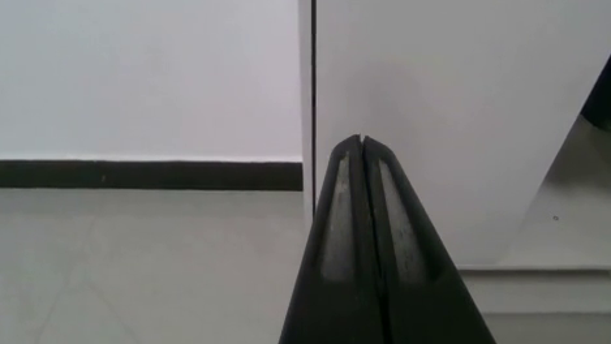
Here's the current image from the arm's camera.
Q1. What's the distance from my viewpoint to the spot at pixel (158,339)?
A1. It's about 62.0 centimeters away.

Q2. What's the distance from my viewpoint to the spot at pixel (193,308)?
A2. It's about 65.2 centimeters away.

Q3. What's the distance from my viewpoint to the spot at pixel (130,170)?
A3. It's about 77.6 centimeters away.

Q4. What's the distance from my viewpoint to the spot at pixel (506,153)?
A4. It's about 38.8 centimeters away.

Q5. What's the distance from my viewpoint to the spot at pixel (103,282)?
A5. It's about 68.4 centimeters away.

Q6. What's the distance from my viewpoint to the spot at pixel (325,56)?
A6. It's about 31.3 centimeters away.

